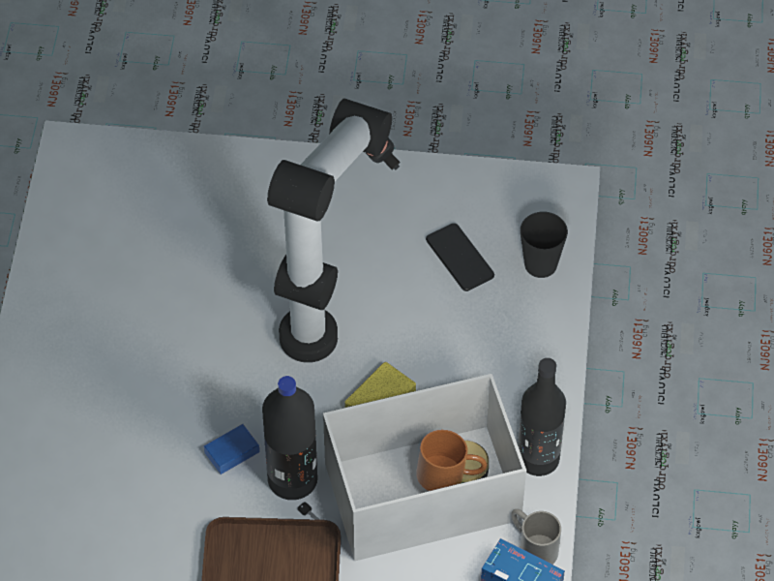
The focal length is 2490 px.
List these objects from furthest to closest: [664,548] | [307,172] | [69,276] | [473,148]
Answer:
[473,148] → [664,548] → [69,276] → [307,172]

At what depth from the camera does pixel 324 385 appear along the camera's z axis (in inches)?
176.08

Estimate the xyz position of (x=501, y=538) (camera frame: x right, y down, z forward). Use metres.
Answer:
(0.194, 0.419, 4.212)

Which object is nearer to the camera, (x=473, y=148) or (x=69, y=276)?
(x=69, y=276)

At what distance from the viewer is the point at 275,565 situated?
426.4cm

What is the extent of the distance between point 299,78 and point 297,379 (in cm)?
149.9

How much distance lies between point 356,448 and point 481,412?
22.8 centimetres

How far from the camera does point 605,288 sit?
18.027ft

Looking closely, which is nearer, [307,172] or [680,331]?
[307,172]

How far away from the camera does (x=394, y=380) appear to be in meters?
4.43

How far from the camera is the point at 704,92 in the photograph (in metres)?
5.81

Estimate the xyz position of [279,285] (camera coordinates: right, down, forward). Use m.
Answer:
(-0.188, -0.009, 4.349)

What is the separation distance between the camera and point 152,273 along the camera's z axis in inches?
181.53

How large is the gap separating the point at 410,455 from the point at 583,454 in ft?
3.10

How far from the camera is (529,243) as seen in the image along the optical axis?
4.61m

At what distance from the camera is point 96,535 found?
169.27 inches

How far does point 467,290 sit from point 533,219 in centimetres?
17.7
